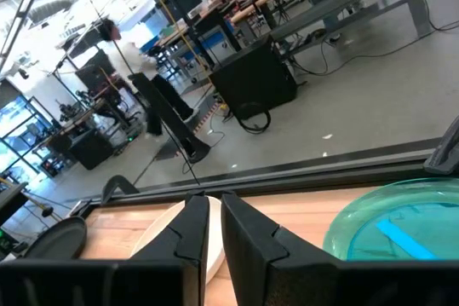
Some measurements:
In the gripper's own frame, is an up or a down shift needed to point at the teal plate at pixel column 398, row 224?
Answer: down
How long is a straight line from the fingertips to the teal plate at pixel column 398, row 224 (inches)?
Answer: about 9.1 in
